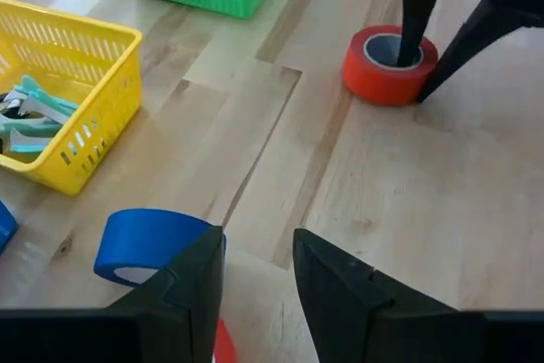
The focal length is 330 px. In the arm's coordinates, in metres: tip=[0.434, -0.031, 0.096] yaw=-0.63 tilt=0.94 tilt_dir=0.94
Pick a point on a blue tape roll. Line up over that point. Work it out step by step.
Blue tape roll: at (148, 235)
Going straight down, the gripper lands at: (246, 303)
Offset right in the image: about -0.044 m
Offset up in the image: about 0.013 m
Image right, in the arm's axes = (cos(yaw), sin(yaw)) = (cos(-0.63), sin(-0.63)) = (0.808, -0.589)
Image up, in the arm's axes = (-sin(yaw), cos(yaw)) = (0.589, 0.808)
Move = offset right * image right + offset up * image up = -0.044 * (0.808, -0.589) + 0.013 * (0.589, 0.808) = (-0.028, 0.036) m
New position = tip + move = (0.434, -0.031) + (-0.028, 0.036) = (0.406, 0.005) m
Distance to move = sqrt((-0.028)^2 + 0.036^2) = 0.046 m
Lined up before the move (within 0.02 m)? 0.046 >= 0.02, so no
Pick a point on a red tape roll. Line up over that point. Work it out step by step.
Red tape roll: at (383, 84)
Going straight down, the gripper lands at: (246, 303)
Offset right in the image: about 0.095 m
Offset up in the image: about 0.136 m
Image right, in the arm's axes = (cos(yaw), sin(yaw)) = (cos(-0.63), sin(-0.63)) = (0.808, -0.589)
Image up, in the arm's axes = (-sin(yaw), cos(yaw)) = (0.589, 0.808)
Move = offset right * image right + offset up * image up = 0.095 * (0.808, -0.589) + 0.136 * (0.589, 0.808) = (0.157, 0.054) m
New position = tip + move = (0.434, -0.031) + (0.157, 0.054) = (0.591, 0.023) m
Distance to move = sqrt(0.157^2 + 0.054^2) = 0.166 m
Lined up before the move (within 0.02 m)? 0.166 >= 0.02, so no
